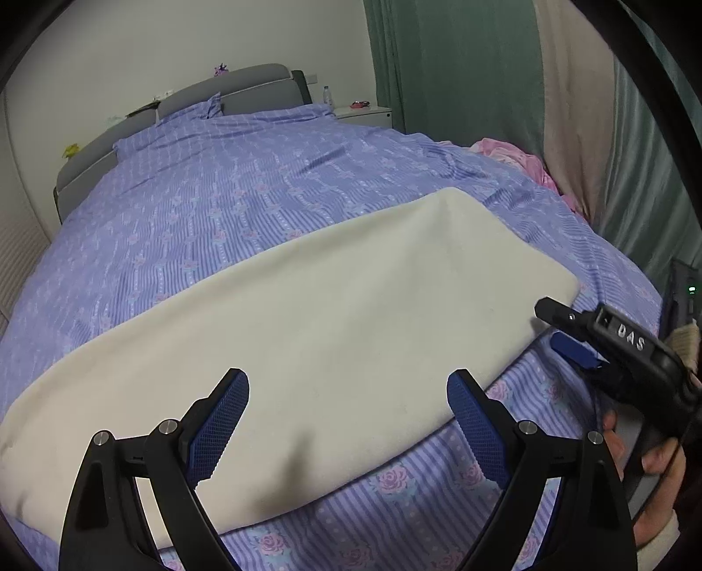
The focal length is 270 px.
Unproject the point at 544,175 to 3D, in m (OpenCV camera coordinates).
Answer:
(0.821, -0.515, 0.821)

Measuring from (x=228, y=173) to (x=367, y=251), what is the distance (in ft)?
1.528

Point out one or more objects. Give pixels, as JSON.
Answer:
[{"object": "plain white wall", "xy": [175, 39]}]

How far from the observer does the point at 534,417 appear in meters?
0.167

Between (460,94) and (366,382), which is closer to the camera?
(366,382)

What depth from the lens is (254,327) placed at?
0.247 metres

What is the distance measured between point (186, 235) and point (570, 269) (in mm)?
586

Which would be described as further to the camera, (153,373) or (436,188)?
(436,188)

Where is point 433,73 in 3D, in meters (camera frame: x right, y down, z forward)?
(0.478, -1.259, 1.062)

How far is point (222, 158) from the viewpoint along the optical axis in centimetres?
71.0

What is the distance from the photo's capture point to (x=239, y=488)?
147mm

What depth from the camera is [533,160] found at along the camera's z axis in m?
0.807

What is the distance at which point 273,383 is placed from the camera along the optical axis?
0.681 feet

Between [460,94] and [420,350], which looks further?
[460,94]

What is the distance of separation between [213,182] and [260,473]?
59.6 cm

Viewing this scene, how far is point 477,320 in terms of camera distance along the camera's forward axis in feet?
0.724

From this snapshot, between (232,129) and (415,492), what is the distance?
1409 millimetres

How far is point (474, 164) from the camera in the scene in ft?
1.448
